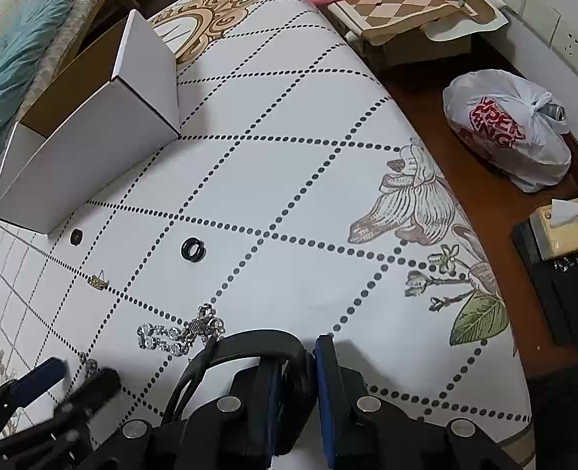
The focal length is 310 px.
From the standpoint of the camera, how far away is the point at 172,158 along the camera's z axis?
7.73 inches

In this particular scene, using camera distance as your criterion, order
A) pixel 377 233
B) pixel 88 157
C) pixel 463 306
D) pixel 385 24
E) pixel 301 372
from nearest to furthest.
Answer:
pixel 301 372 < pixel 463 306 < pixel 377 233 < pixel 88 157 < pixel 385 24

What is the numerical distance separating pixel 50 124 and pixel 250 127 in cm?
24.6

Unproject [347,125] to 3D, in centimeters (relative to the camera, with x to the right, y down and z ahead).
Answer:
(3.2, -6.1, 16.1)

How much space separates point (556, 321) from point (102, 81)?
76.4 cm

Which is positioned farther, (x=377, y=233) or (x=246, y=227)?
(x=246, y=227)

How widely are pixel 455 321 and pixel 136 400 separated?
0.180 m

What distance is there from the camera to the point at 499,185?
523 mm

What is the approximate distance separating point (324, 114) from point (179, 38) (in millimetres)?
214

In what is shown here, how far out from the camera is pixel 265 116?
0.595ft

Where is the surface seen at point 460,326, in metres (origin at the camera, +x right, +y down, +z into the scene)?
(0.073, 0.037, 0.113)

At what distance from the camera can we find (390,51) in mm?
542

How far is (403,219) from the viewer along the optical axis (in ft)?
0.443

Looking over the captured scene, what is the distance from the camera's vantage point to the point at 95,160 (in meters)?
0.187

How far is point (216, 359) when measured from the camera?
0.336 feet

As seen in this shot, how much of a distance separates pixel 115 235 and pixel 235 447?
182mm

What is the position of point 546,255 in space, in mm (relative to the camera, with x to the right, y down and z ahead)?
(464, 23, 412)

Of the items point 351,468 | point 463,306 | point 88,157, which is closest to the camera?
point 351,468

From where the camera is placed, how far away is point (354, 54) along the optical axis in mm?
183

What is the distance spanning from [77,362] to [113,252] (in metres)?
0.089

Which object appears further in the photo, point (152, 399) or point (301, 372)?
point (152, 399)

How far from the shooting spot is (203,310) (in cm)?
15.3

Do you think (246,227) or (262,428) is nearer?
(262,428)
